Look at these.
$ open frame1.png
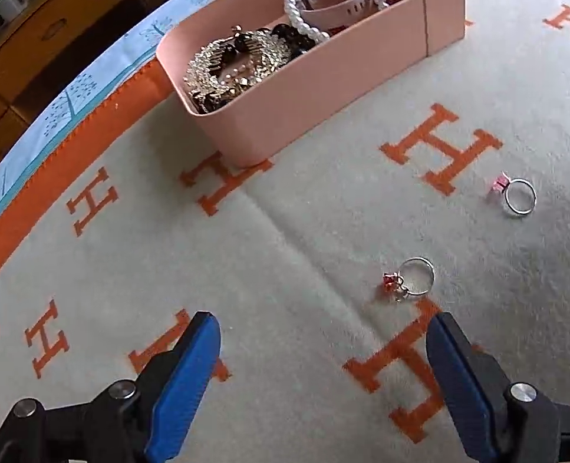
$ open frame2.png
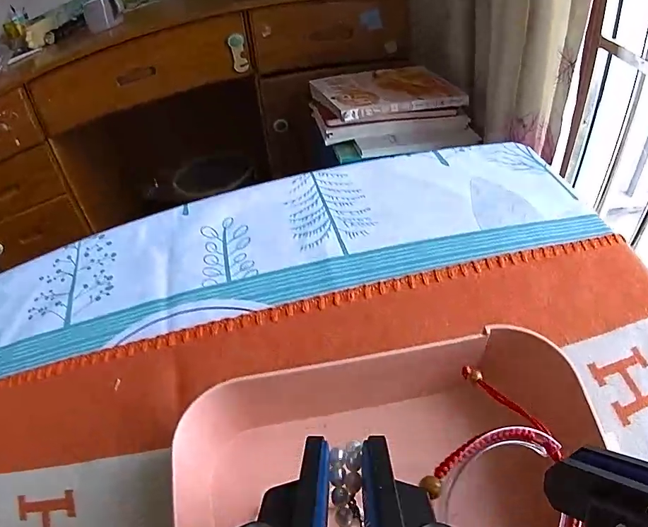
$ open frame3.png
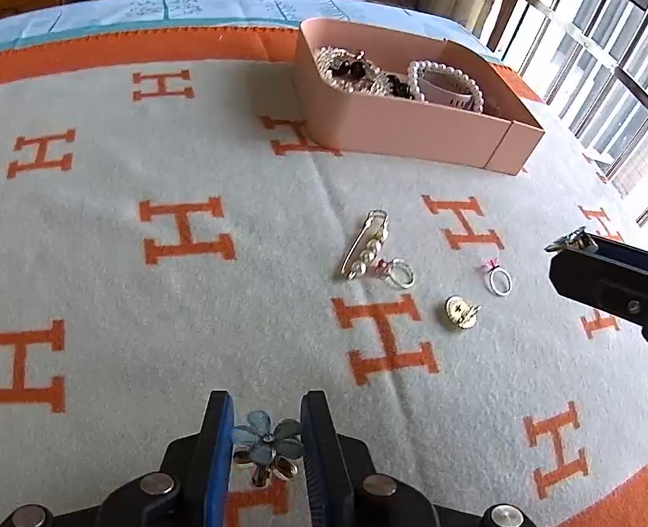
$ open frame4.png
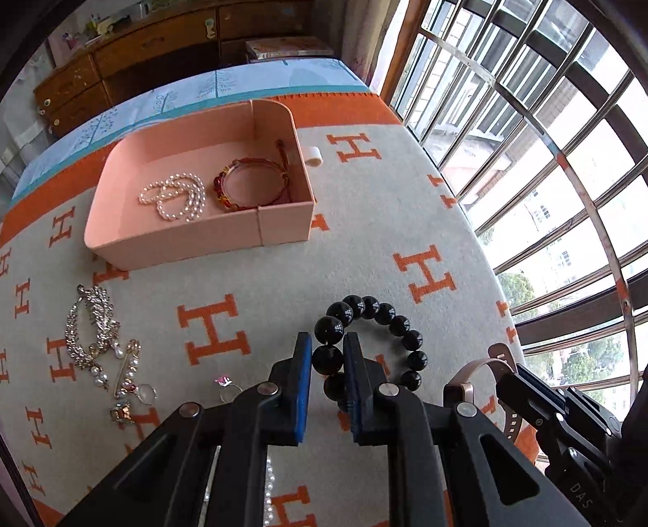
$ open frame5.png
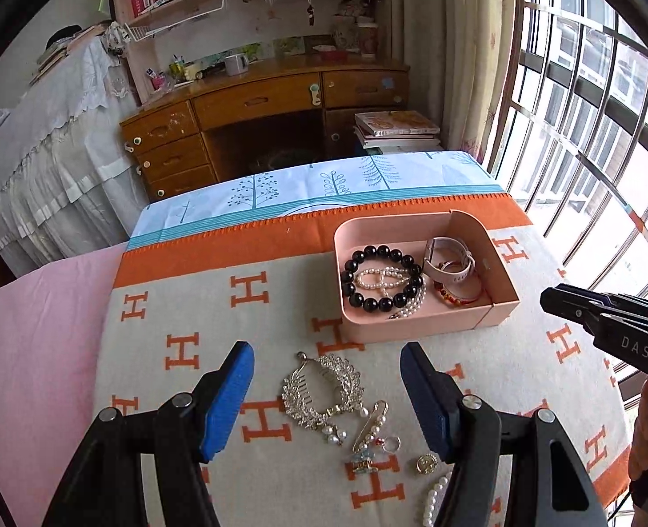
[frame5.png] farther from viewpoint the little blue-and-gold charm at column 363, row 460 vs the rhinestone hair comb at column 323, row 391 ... the rhinestone hair comb
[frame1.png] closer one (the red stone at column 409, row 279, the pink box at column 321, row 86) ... the red stone
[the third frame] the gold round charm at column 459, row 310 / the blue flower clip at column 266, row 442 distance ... 0.144m
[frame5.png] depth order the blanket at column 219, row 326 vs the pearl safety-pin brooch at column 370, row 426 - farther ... the blanket
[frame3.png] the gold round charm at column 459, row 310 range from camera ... 0.218m
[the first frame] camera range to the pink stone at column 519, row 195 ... 0.142m
